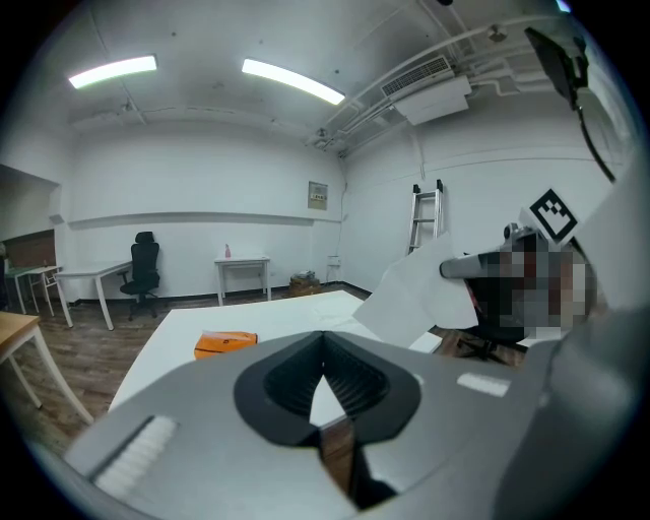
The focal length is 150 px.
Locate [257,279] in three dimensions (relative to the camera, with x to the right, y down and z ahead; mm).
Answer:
(-1049, 357, 2419)

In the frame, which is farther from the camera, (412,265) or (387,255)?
(387,255)

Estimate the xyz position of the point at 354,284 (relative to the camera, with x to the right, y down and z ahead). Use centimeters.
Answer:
(64.2, 50.2, 282.6)

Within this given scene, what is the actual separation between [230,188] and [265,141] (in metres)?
0.972

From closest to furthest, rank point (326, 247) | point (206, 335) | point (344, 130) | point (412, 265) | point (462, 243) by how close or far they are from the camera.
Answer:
point (412, 265), point (206, 335), point (462, 243), point (344, 130), point (326, 247)

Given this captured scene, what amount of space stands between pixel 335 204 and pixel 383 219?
1062 millimetres

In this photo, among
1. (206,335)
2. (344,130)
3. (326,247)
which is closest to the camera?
(206,335)

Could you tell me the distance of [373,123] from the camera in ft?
6.395

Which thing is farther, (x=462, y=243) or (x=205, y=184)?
(x=205, y=184)

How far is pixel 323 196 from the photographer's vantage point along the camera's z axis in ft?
9.016

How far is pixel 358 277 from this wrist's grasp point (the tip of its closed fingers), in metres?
2.737

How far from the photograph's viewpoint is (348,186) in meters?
2.827

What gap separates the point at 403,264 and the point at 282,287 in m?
2.658

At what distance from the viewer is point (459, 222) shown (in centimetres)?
133.4

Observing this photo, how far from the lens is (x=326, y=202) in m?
2.796

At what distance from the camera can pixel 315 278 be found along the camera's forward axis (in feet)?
9.017

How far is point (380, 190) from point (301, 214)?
137.2cm

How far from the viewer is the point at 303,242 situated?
8.992ft

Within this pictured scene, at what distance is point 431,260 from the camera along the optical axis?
0.181 meters

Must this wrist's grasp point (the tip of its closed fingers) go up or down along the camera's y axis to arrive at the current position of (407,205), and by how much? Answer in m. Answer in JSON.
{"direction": "up", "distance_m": 0.770}

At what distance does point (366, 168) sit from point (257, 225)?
6.900 ft

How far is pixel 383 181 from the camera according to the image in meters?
2.159

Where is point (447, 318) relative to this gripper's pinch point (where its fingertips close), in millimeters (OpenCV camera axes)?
(175, 34, 66)

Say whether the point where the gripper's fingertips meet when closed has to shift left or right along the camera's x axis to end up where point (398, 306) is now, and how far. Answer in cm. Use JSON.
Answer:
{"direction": "right", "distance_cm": 10.0}

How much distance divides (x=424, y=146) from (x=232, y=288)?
3.475m

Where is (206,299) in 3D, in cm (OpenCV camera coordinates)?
(-177.3, 63.6, 202.2)
